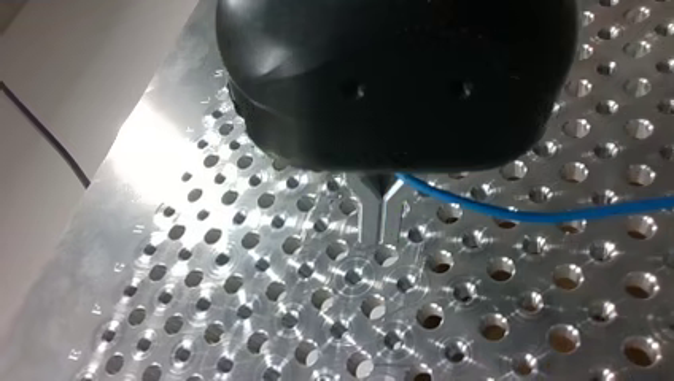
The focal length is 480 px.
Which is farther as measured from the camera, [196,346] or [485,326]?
[196,346]

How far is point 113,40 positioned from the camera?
69.11 inches

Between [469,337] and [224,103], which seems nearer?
[469,337]

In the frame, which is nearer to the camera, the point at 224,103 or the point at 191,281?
the point at 191,281

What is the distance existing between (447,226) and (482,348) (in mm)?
45

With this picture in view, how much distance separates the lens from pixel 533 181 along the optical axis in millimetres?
174

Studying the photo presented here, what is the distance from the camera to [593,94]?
18.4 centimetres

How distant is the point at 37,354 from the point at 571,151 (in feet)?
0.770

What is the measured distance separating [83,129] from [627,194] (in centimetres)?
165.2

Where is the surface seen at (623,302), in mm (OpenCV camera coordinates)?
(84, 29, 145)

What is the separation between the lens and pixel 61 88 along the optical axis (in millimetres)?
1700

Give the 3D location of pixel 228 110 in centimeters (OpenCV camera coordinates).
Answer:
(-6.0, -5.0, 25.2)

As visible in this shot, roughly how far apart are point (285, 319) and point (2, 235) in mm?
1377

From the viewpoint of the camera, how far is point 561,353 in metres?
0.143

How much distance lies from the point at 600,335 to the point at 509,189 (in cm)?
5.7

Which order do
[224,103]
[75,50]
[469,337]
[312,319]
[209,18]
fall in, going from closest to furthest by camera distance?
[469,337] < [312,319] < [224,103] < [209,18] < [75,50]

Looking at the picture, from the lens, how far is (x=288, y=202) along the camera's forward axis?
20.7 cm

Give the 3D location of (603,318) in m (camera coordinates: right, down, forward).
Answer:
(0.078, 0.034, 0.144)

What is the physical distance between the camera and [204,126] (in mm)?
252

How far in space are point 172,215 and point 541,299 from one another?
162 mm

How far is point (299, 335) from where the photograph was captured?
17.4cm

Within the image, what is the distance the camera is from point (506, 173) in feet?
0.592

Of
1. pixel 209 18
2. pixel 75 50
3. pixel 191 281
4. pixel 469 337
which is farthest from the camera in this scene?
pixel 75 50
